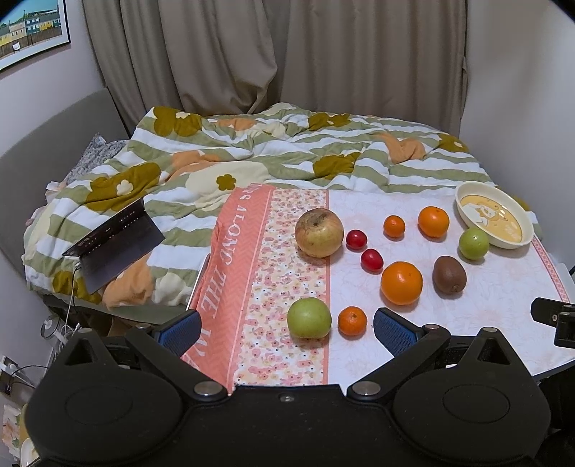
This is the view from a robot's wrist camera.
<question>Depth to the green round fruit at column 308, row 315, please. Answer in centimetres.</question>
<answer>It's about 28.8 centimetres away.</answer>
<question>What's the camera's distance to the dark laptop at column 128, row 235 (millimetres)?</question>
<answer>The dark laptop at column 128, row 235 sits about 762 millimetres away.</answer>
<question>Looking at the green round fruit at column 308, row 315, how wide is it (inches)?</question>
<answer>I'd put it at 2.0 inches.</answer>
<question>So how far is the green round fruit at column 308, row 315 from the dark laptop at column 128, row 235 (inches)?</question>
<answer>It comes to 28.5 inches.</answer>
